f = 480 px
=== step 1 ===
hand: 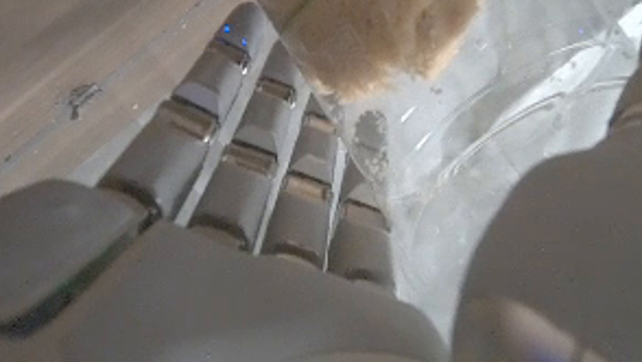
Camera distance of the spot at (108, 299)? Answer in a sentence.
In camera coordinates, the spot at (108, 299) has a depth of 6.5 cm.
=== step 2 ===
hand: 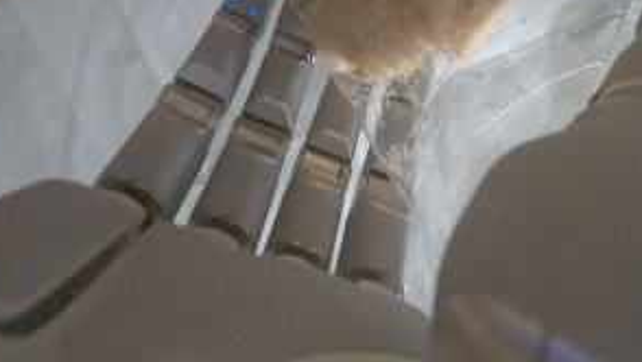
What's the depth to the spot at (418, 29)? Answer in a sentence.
From the viewpoint of this photo, the spot at (418, 29) is 10.1 cm away.
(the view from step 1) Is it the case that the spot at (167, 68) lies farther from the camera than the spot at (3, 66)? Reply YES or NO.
YES
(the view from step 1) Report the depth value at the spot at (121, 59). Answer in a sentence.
Along the camera's viewing axis, the spot at (121, 59) is 24.3 cm out.
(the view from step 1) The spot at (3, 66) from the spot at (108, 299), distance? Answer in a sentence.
distance from the spot at (3, 66) to the spot at (108, 299) is roughly 11.4 cm
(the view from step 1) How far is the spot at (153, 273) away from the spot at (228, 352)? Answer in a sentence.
In the real scene, the spot at (153, 273) and the spot at (228, 352) are separated by 1.6 cm, point to point.
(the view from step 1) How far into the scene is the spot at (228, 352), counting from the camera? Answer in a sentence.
Measured from the camera, the spot at (228, 352) is 6.5 cm away.
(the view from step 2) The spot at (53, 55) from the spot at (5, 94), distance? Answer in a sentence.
In the real scene, the spot at (53, 55) and the spot at (5, 94) are separated by 7.5 cm, point to point.
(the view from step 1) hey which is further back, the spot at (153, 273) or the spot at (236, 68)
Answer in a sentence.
Of the spot at (153, 273) and the spot at (236, 68), the one with the larger depth is the spot at (236, 68).
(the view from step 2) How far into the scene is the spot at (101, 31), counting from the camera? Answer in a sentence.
The spot at (101, 31) has a depth from the camera of 53.1 cm.
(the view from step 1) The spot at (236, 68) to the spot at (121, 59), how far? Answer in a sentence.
In the real scene, the spot at (236, 68) and the spot at (121, 59) are separated by 14.5 cm, point to point.
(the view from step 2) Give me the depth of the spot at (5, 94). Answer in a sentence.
From the look of it, the spot at (5, 94) is 55.7 cm from the camera.
